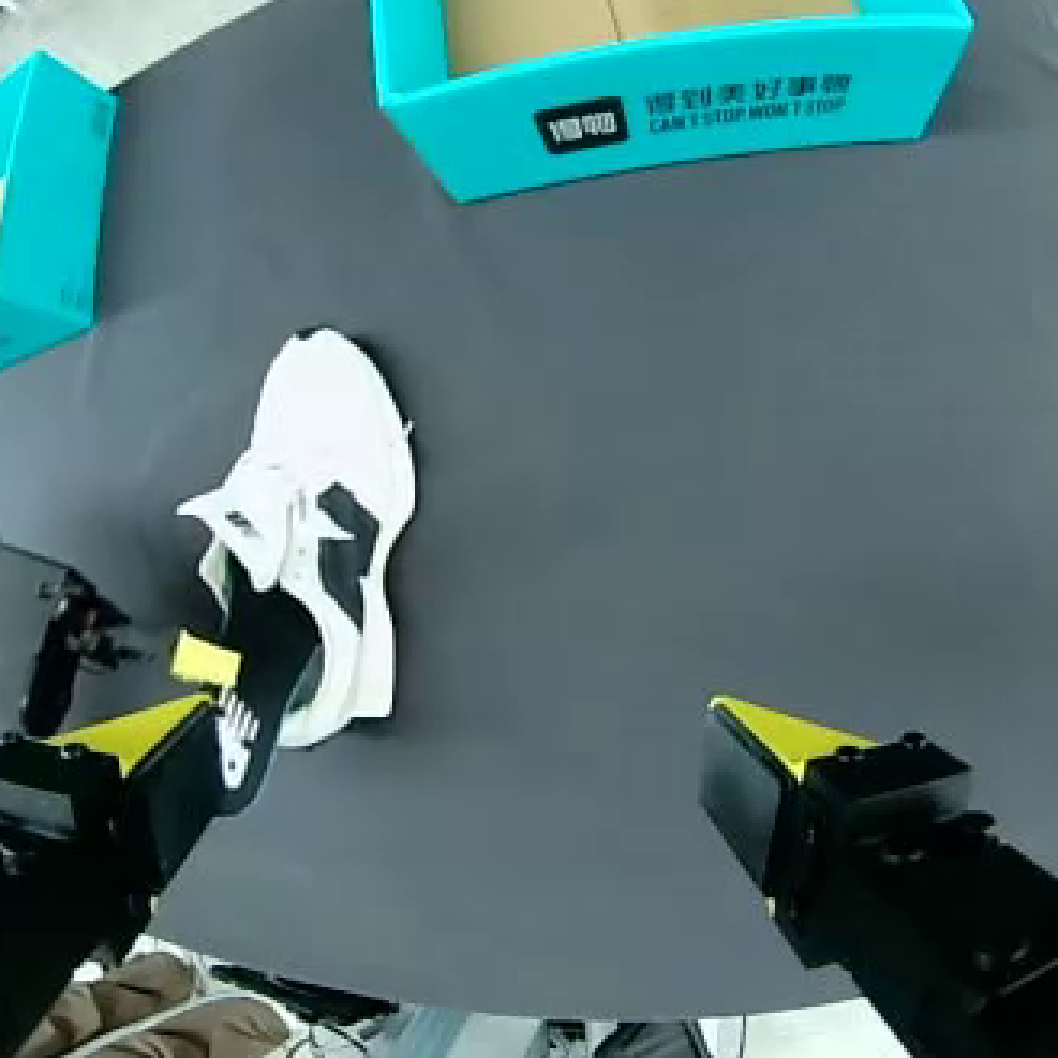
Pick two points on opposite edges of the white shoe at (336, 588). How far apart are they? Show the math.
Actual size: about 24.9 cm
Opposite edges: (261, 391), (385, 716)
Size in the image = sqrt((385 - 261)^2 + (716 - 391)^2) = 348 px
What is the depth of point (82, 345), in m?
0.614
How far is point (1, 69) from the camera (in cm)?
214.5
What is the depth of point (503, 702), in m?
0.451
